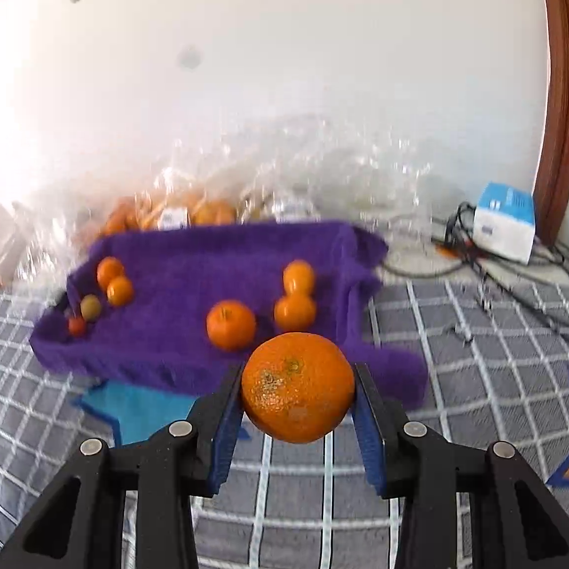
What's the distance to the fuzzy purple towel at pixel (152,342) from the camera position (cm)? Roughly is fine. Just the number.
27
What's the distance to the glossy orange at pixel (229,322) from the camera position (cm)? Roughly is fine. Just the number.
24
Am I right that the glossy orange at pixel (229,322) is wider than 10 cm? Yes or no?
no
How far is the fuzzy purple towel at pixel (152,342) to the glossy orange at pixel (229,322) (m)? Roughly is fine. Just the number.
0.09
